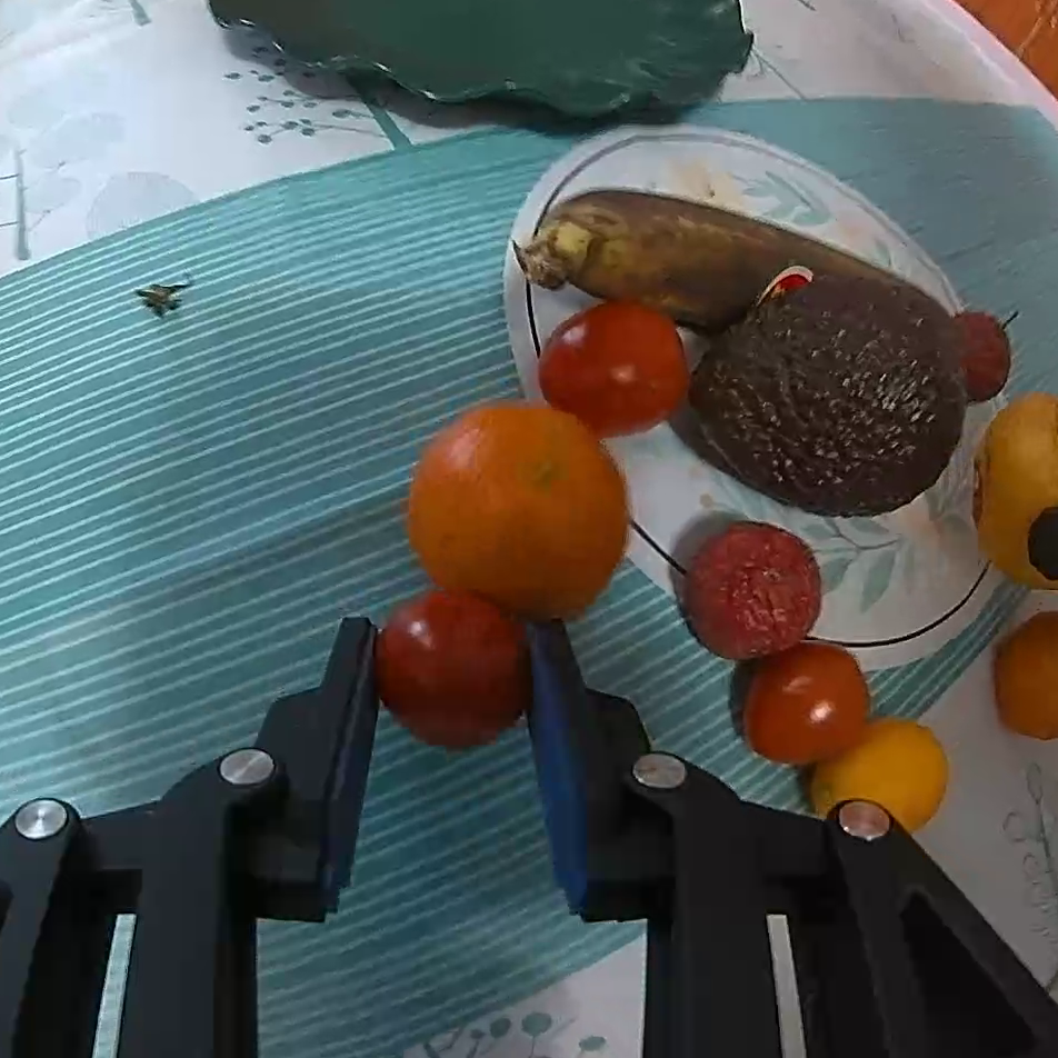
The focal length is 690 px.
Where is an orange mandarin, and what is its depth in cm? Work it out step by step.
Location: (517, 508)
Opposite edges: (416, 467), (625, 545)
Apparent span = √((625 − 416)² + (545 − 467)²) = 223 px
True span ≈ 4.3 cm
Distance = focal length × true span / apparent span = 690 × 4.3 / 223 = 13.3 cm
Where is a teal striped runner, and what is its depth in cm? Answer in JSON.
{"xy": [1, 495], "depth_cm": 14.8}
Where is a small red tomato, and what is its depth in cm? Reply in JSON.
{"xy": [452, 667], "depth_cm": 10.7}
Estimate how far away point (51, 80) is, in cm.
21.3
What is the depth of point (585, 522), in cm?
12.4
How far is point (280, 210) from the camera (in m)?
0.192
